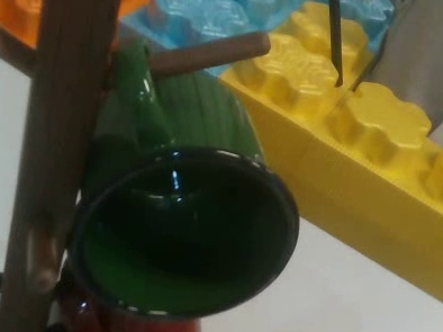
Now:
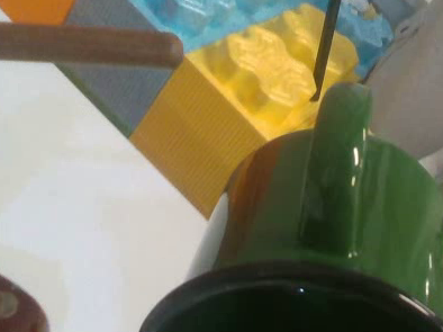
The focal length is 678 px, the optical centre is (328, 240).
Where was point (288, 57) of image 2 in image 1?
[306, 53]
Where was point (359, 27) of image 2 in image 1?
[360, 8]
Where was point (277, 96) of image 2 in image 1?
[306, 89]
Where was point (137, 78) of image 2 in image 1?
hidden
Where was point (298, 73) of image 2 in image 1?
[319, 64]
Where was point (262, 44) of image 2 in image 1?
[280, 47]
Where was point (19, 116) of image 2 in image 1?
hidden
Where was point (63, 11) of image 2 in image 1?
hidden
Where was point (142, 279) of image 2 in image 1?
hidden
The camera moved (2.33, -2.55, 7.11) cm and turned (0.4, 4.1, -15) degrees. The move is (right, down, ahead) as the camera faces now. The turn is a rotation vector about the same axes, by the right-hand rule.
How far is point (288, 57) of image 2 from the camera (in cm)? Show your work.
In image 1: (306, 53)
Lens distortion: small
Corrected for the turn = (306, 53) rotated by (-0.4, -4.1, 15) degrees = (307, 52)
Parallax in x = 307 - 288 = 19 px
Pixels from centre = 307 - 328 = -21 px
Depth = (focal length * move right - pixels from centre * move ahead) / parallax = (678 * 2.33 - (-21) * 7.11) / 19 = (1579.74 - (-149.31)) / 19 = 1729.05 / 19 = 91.0 cm
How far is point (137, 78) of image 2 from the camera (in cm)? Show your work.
In image 1: hidden, so can't triangulate
Estimated depth: about 83.7 cm
